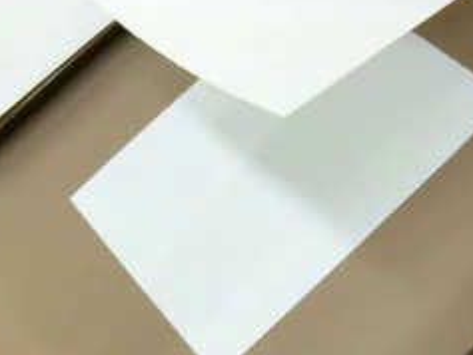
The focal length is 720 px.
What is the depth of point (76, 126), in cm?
61.4
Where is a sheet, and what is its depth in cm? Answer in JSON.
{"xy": [232, 204], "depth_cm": 54.0}
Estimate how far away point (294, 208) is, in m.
0.52
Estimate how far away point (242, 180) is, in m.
0.55
